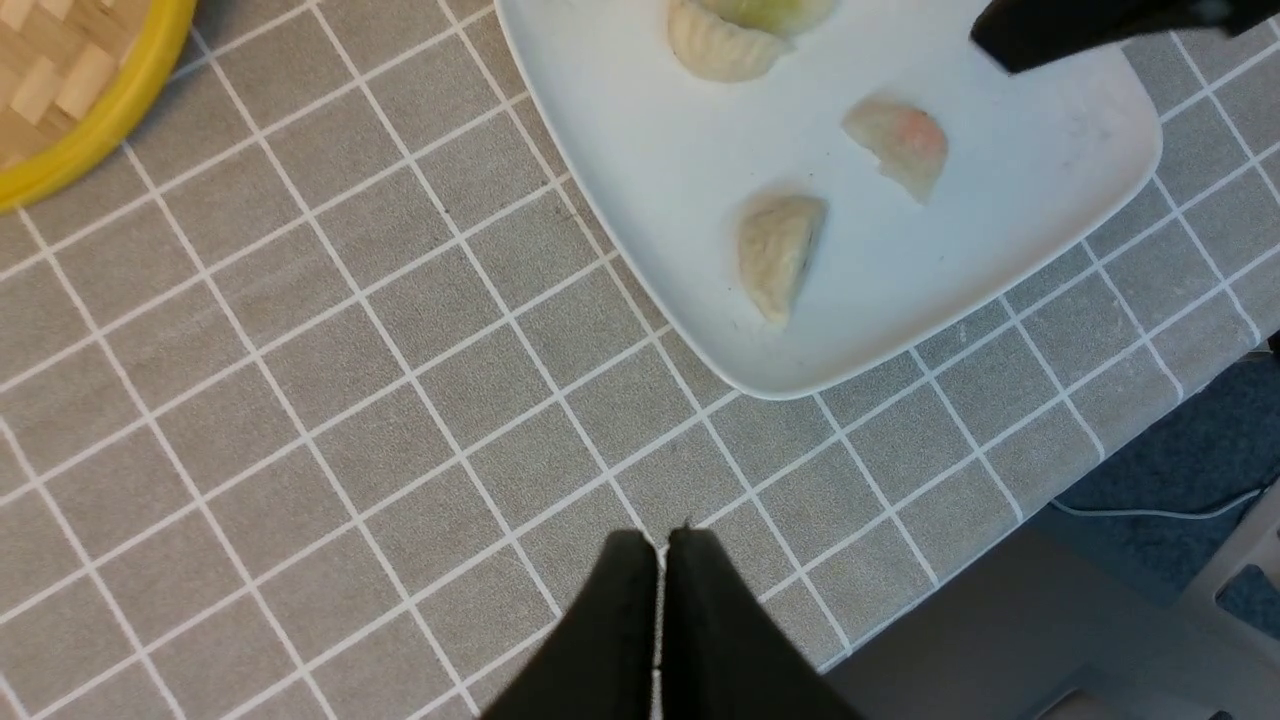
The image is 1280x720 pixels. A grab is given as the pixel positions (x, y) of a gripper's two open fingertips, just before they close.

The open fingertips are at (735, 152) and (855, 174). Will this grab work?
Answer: No

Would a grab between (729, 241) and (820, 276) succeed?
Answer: Yes

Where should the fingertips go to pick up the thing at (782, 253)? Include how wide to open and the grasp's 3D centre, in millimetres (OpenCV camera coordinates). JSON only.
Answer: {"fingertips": [[726, 230], [832, 264]], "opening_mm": 48, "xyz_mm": [58, -53, 384]}

